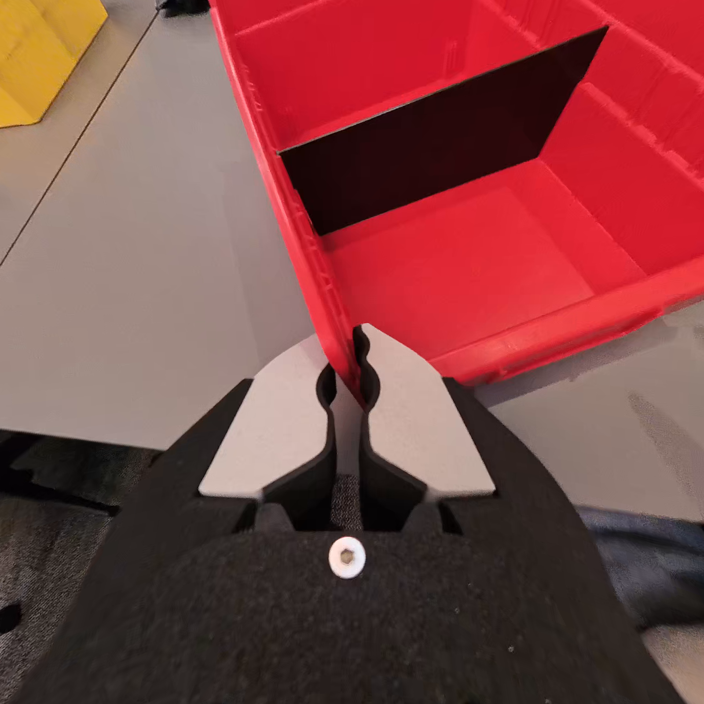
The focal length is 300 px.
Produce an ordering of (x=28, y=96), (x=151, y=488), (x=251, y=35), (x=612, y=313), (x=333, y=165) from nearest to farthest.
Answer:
(x=151, y=488)
(x=612, y=313)
(x=333, y=165)
(x=251, y=35)
(x=28, y=96)

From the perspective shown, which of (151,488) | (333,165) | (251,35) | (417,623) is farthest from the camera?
(251,35)

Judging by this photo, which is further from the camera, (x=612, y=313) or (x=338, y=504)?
(x=338, y=504)

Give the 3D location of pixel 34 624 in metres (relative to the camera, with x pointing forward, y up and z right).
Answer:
(0.778, -0.718, -0.837)

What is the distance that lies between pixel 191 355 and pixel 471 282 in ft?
0.678

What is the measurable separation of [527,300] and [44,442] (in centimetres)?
139.2

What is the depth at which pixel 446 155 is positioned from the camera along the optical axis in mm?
201

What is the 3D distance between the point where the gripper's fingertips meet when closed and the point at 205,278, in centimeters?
16.2

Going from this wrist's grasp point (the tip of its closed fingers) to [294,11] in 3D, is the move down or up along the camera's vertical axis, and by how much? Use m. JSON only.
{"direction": "up", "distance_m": 0.235}

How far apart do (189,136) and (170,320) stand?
222 mm

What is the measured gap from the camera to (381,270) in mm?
216

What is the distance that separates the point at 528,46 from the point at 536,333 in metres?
0.224

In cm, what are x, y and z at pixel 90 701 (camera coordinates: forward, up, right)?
(3.6, -4.2, -3.2)

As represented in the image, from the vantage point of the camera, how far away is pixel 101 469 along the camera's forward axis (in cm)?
90.6

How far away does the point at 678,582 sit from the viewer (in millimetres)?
196

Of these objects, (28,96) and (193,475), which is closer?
(193,475)

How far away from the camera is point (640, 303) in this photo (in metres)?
0.125

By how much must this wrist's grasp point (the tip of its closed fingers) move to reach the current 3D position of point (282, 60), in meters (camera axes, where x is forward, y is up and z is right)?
(0.089, 0.219, -0.053)

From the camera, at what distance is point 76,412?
8.43 inches

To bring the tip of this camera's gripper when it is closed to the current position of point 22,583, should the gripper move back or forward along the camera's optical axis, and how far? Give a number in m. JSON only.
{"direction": "forward", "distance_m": 0.676}

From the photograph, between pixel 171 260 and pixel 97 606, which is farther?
pixel 171 260

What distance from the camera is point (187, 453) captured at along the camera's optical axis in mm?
71

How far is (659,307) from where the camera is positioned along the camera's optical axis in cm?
12.5

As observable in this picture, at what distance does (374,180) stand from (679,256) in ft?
0.602

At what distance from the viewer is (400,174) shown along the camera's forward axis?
0.666 feet

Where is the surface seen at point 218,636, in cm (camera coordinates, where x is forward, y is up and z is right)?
(4.1, -3.9, -1.8)

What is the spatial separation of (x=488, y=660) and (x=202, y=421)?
0.074m
